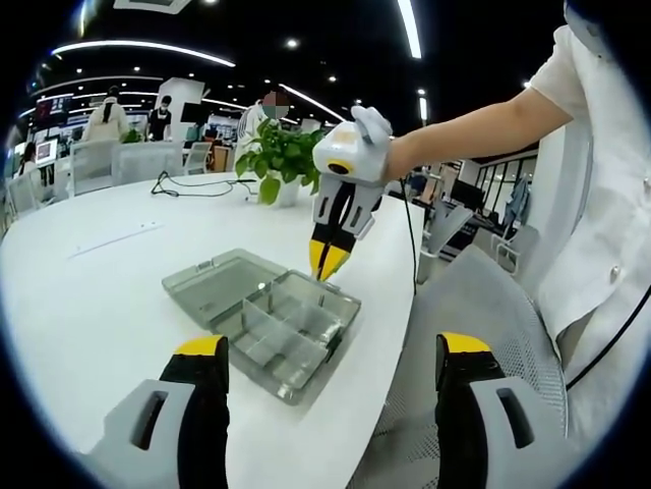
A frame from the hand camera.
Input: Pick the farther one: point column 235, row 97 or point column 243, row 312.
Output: Point column 235, row 97.
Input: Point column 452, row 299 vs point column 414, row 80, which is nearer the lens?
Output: Point column 452, row 299.
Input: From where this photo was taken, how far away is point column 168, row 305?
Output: ~22.5 cm.
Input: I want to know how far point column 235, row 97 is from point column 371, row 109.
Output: ~633.4 cm.
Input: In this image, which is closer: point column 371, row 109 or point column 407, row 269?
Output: Point column 371, row 109.
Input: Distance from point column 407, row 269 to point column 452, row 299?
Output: ~21.9 cm.
